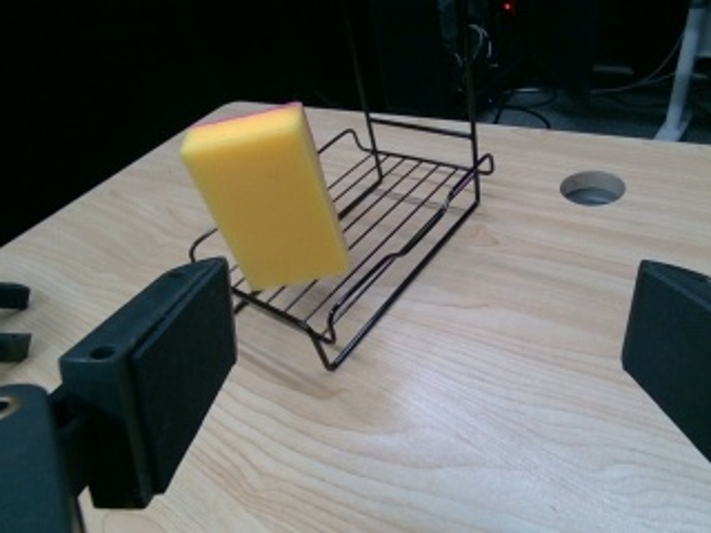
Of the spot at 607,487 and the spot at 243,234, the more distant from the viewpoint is the spot at 243,234.
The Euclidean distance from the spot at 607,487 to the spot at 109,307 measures 0.40m.
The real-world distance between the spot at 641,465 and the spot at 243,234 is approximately 0.25m.
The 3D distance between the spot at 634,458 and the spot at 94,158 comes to 0.97m.
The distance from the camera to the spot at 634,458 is 0.22m.
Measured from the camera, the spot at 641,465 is 0.22m away.
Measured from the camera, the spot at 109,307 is 0.43m away.
